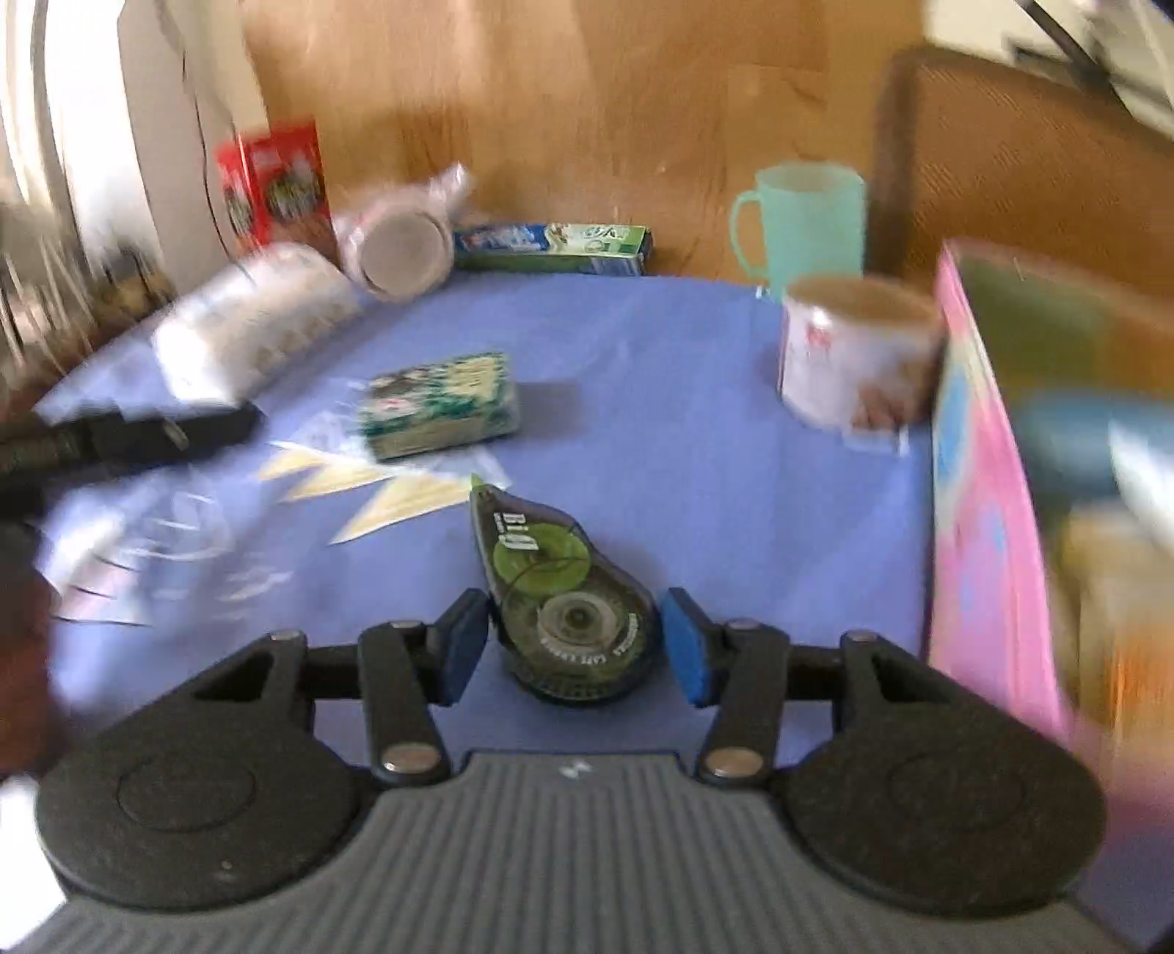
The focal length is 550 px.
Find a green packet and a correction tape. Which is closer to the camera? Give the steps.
Green packet: pixel (441, 404), depth ~ 26.0 cm
Correction tape: pixel (562, 595), depth ~ 13.9 cm
Comparison: 13.9 < 26.0
Closer to the camera: correction tape
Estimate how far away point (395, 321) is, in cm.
41.1
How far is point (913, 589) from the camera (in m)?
0.17
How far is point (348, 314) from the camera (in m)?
0.42
